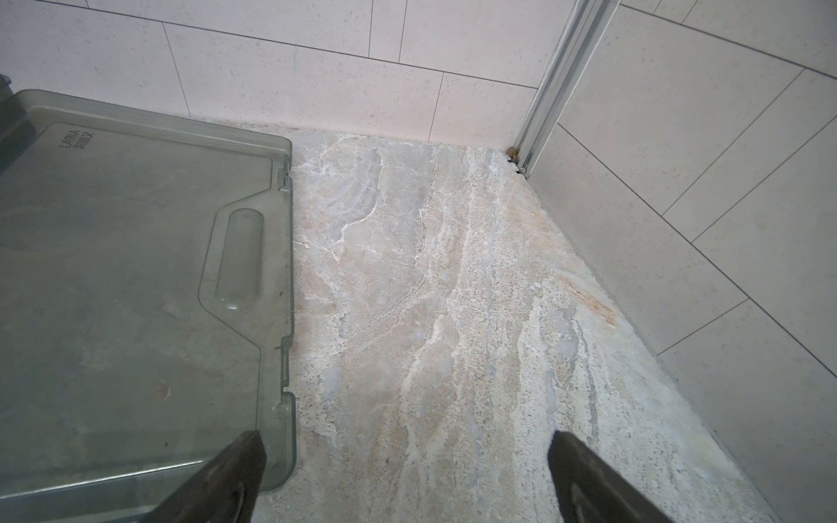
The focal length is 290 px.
how much do we translate the arm in the plane at right angles to the fingers to target the lid at (146, 249)
Roughly is fine.
=> Approximately 7 inches left and 1 inch up.
Along the line the hand is pointing, how far ahead of the fingertips does the lid at (146, 249) lie? Roughly is fine.
=> It's 5 inches.
